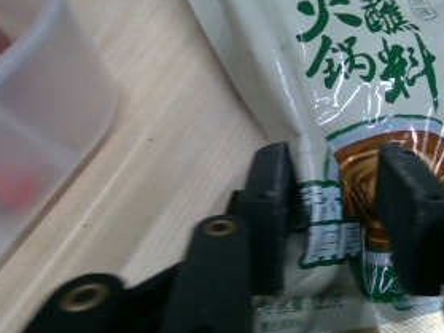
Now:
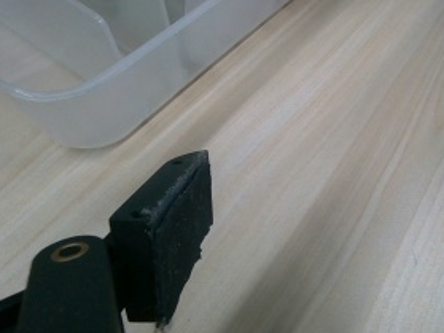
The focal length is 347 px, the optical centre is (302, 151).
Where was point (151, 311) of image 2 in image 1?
on the gripper
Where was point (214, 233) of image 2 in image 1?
out of view
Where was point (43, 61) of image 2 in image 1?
out of view
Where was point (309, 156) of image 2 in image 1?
out of view
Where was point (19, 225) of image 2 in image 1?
out of view
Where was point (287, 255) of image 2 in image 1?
out of view
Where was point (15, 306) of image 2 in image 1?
on the gripper
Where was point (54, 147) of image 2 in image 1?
out of view
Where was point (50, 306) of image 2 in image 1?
on the gripper
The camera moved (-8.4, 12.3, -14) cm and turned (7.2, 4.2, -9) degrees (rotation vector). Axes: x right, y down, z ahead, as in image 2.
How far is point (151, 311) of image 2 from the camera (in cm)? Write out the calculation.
In image 1: it moves with the camera, so can't triangulate
Depth ≈ 6.4 cm
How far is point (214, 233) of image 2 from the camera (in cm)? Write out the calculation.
In image 1: out of view, so can't triangulate
Depth ≈ 15.4 cm
